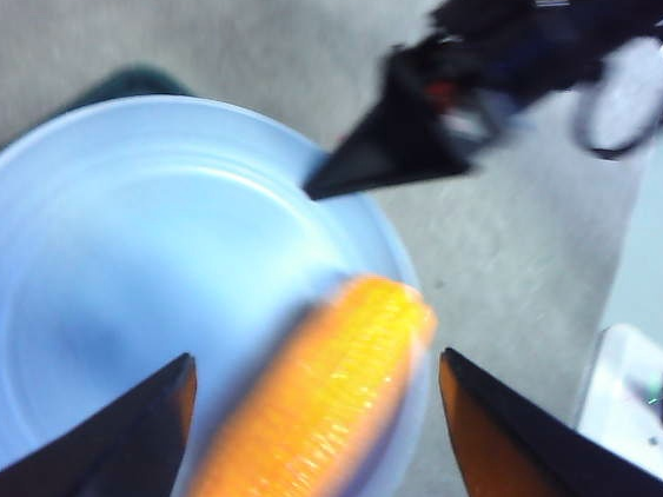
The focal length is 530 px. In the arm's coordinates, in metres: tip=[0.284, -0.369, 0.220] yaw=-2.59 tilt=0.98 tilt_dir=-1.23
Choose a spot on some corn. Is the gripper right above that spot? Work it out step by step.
Corn: pixel (324, 424)
Where the gripper would land: (242, 464)
Offset right in the picture ≈ 0.033 m
Offset up in the picture ≈ 0.016 m
Picture right, in the arm's axes = (cos(yaw), sin(yaw)) = (cos(-2.59), sin(-2.59)) = (-0.852, -0.524)
Picture up, in the arm's axes = (-sin(yaw), cos(yaw)) = (0.524, -0.852)
Move = offset right × picture right + offset up × picture up = 0.033 × (-0.852, -0.524) + 0.016 × (0.524, -0.852) = (-0.020, -0.031) m
Goal = tip + move = (0.284, -0.369) + (-0.020, -0.031) = (0.264, -0.400) m
Distance to move = √((-0.020)² + (-0.031)²) = 0.037 m
Lined up (within 0.02 m)? 0.037 ≥ 0.02, so no
